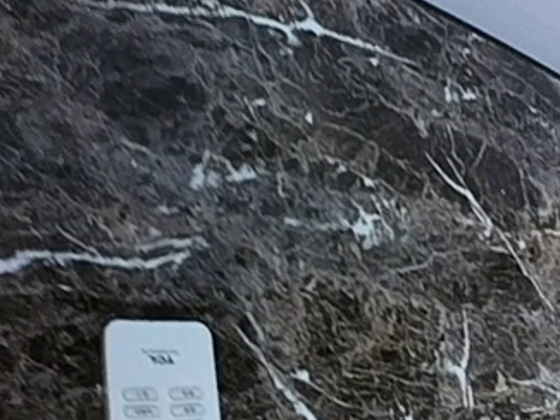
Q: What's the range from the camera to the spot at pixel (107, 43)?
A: 34.5 centimeters
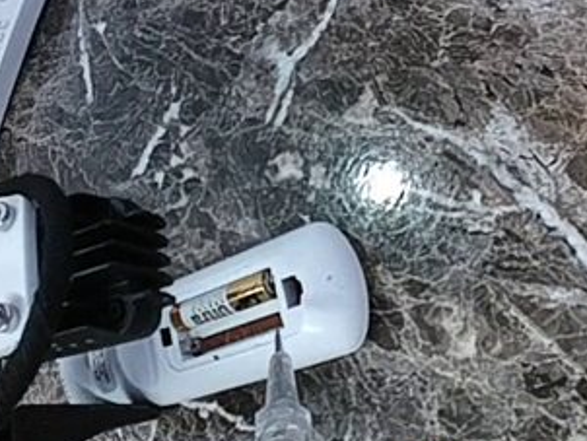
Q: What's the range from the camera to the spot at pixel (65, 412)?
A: 20.7 centimeters
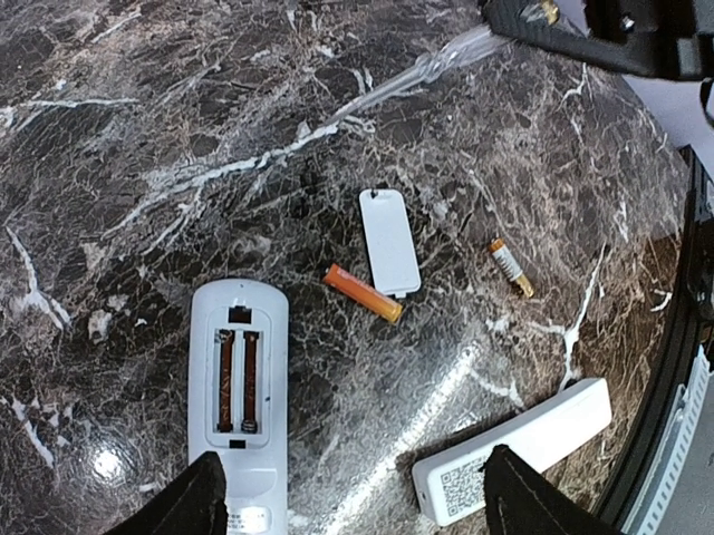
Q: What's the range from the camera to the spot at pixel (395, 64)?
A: 25.4 centimeters
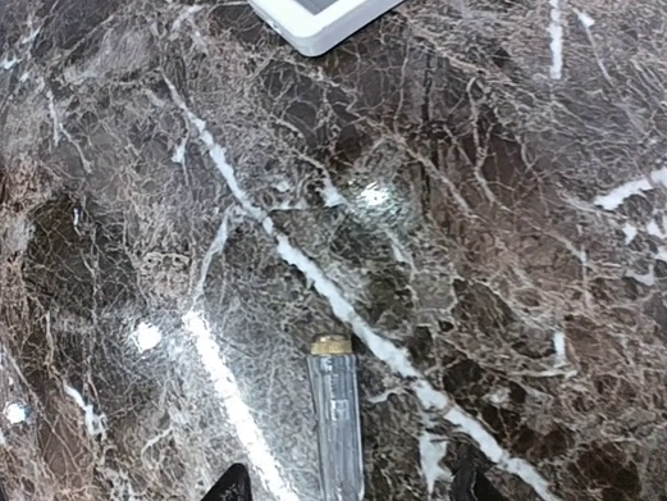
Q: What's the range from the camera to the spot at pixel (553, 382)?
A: 12.5 centimeters
